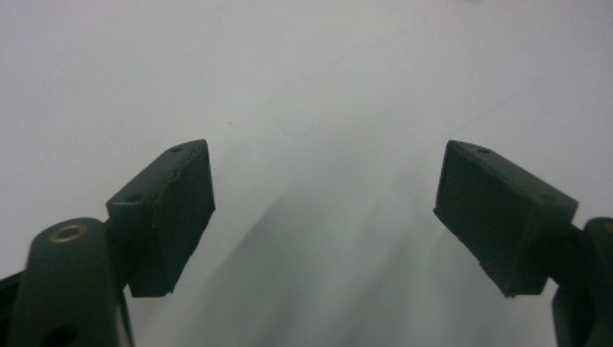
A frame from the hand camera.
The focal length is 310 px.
Camera-to-point 483,136 range, in m? Just the number. 0.13
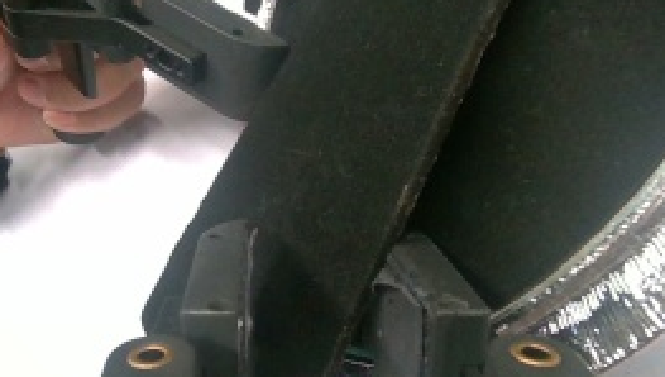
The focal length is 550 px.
Camera-to-point 21,330 range, in m? Just the number. 0.20
